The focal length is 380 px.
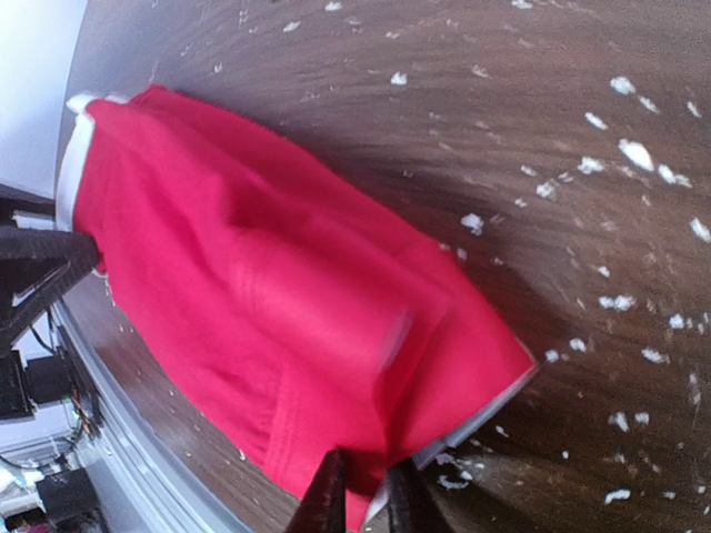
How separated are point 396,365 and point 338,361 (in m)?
0.012

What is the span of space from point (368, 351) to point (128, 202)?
11.1 cm

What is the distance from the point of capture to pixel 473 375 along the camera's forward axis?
0.074 metres

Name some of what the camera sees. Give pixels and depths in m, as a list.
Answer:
- red underwear (267, 300): 0.075 m

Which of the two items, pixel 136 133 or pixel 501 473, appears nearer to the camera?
pixel 501 473

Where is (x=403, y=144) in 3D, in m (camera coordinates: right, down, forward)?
(0.011, -0.030, 0.091)

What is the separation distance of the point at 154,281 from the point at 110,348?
0.199 m

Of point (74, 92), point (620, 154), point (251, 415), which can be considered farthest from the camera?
point (74, 92)

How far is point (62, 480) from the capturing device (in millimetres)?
450

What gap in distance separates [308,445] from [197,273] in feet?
0.196

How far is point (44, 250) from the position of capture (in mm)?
122

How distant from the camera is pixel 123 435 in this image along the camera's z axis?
0.887 feet

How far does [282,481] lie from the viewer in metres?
0.101

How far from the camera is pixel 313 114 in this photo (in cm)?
10.8

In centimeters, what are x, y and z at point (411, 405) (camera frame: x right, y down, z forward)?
(1.1, 3.2, 8.0)

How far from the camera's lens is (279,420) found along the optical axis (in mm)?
97

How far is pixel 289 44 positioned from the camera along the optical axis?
0.369 ft

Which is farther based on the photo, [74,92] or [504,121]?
[74,92]
